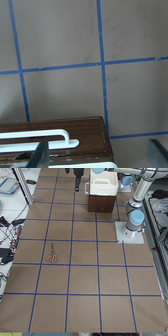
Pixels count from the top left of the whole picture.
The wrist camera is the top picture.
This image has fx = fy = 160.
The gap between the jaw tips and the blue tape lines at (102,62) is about 13.6 in.
